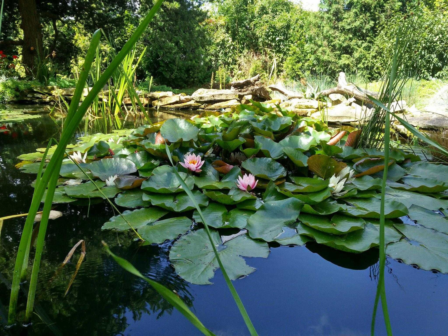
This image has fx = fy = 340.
Q1. how far away is the spot at 144,253 from the water lily pad seen at 347,238
A1. About 53.8cm.

Q2. Say how far the spot at 237,247 is from the spot at 286,229.
A2. About 16.0cm.

Q3. How far into the scene is the water lily pad seen at 347,238, counting from the camera?
A3. About 90.5cm.

Q4. farther from camera: the spot at 144,253 or the spot at 69,196?
A4. The spot at 69,196.

Q5. depth of the spot at 237,247
A5. About 89.9cm.

Q6. what depth is the spot at 286,229 at
A6. About 96.4cm.

